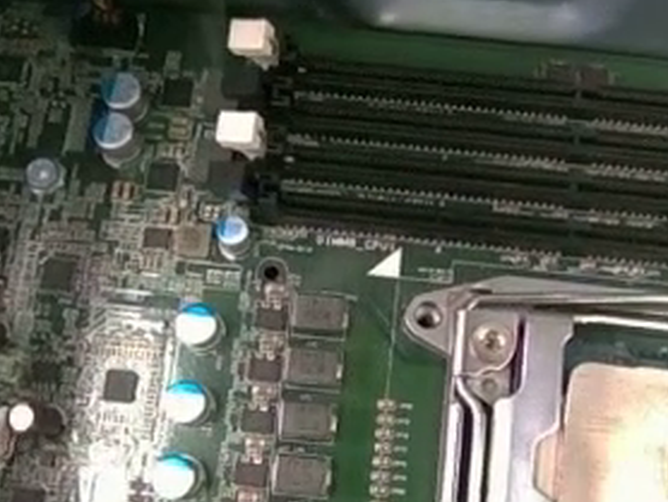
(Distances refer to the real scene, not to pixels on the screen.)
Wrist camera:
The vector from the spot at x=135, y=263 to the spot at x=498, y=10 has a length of 9 centimeters.
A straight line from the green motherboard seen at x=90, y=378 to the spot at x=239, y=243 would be 4 centimeters long.
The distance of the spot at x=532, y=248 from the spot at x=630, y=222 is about 2 centimeters.
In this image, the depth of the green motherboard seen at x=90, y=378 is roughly 19 centimeters.
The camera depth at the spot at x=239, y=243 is 19 centimeters.
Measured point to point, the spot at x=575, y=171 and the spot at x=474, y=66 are 3 centimeters apart.
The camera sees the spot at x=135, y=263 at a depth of 20 centimeters.
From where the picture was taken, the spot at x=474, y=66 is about 21 centimeters away.
